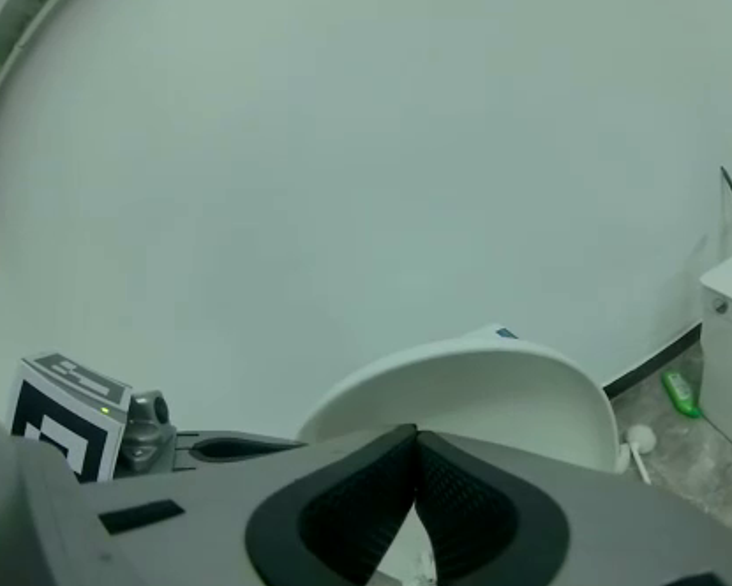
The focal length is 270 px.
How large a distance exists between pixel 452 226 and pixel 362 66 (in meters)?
0.451

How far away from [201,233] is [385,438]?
754 mm

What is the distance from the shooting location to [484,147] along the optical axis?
1.839 feet

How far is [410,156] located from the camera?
58.5cm

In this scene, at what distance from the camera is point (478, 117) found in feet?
1.781

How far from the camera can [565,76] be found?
476mm

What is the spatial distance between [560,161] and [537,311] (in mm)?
421

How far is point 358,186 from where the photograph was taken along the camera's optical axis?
613 mm

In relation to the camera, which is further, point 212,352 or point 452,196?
point 212,352

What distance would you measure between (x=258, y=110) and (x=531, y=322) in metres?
0.911

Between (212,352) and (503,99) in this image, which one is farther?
(212,352)

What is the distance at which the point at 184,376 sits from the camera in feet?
2.616

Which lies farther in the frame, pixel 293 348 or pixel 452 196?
pixel 293 348

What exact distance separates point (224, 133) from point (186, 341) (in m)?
0.590

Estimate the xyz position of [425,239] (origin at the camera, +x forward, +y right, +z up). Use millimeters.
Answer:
(632, 143, 132)

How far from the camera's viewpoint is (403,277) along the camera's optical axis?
66.0cm

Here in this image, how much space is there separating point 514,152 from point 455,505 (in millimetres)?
724

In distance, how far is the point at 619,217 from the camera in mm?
549

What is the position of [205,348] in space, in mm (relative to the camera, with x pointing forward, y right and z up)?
(762, -484, -160)

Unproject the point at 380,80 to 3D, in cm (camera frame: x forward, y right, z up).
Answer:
(54.2, 1.3, 50.2)

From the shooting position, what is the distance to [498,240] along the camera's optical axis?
0.614 metres
